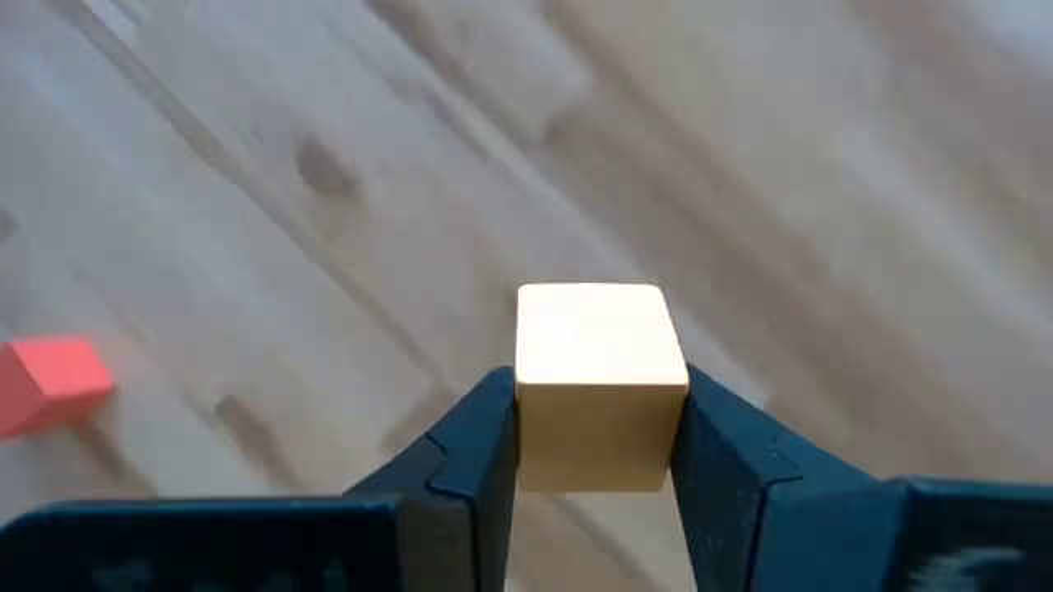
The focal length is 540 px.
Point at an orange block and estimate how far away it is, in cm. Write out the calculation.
Position in the image: (56, 380)
Endpoints: (45, 337), (59, 425)
Span in the image = √((59 - 45)² + (425 - 337)²) = 89 px
Real span ≈ 3.8 cm
Distance from the camera = focal length · real span / span in the image = 540 · 3.8 / 89 = 23.1 cm
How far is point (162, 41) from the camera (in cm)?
23.9
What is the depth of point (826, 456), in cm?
6.9
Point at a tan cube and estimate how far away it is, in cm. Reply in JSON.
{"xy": [601, 370], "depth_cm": 9.0}
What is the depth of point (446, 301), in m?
0.225
